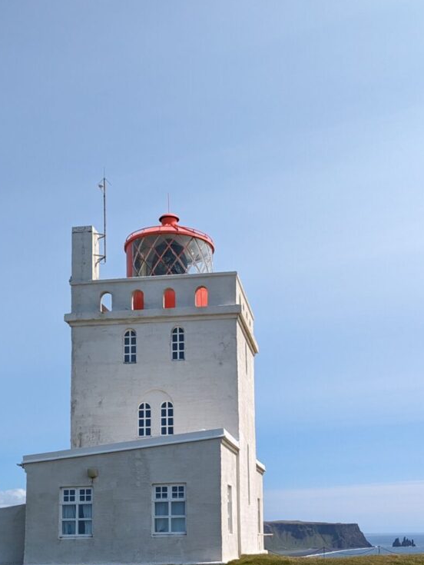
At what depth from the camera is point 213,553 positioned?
891 inches

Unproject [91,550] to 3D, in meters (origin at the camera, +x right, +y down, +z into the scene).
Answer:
(-3.21, 7.10, 23.18)

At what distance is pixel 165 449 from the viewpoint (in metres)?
23.5

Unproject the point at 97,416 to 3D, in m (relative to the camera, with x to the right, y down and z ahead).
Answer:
(-3.62, 4.24, 27.72)

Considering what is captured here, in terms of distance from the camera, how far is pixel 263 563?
22.4 meters

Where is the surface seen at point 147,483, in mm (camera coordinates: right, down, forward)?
(-1708, 5341, 23257)

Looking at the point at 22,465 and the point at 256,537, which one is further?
the point at 256,537

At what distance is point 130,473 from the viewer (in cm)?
2342

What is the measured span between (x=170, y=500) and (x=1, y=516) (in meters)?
5.53

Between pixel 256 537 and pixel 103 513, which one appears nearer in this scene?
pixel 103 513

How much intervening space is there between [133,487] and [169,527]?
1.42 m

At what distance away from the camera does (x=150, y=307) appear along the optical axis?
1109 inches

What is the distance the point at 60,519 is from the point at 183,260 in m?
9.95

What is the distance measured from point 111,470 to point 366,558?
7.06 m

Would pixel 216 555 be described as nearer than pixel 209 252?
Yes

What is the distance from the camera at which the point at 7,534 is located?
82.7 ft

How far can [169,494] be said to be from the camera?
76.3 feet

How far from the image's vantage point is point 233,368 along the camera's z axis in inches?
1082

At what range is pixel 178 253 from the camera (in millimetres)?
29823

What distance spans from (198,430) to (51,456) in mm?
5196

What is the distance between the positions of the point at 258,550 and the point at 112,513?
32.5ft
